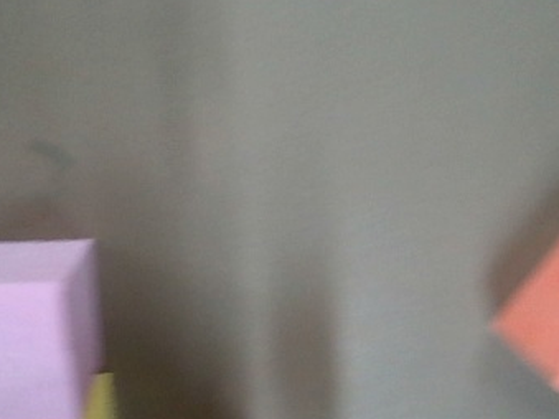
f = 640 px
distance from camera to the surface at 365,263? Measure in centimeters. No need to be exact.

~30cm

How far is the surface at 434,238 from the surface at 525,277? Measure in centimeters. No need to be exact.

~5cm

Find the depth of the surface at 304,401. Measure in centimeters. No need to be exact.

~32cm

